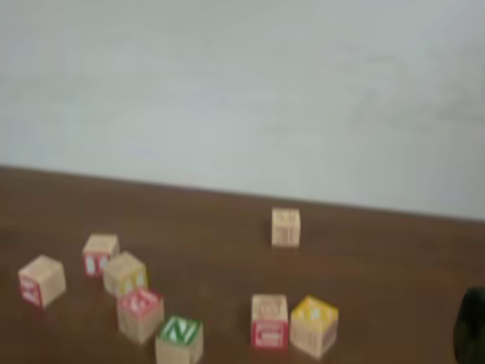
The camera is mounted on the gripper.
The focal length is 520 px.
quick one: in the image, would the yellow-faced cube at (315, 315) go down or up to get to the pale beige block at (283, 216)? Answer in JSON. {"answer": "up"}
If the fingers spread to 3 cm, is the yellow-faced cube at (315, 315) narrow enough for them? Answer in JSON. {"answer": false}
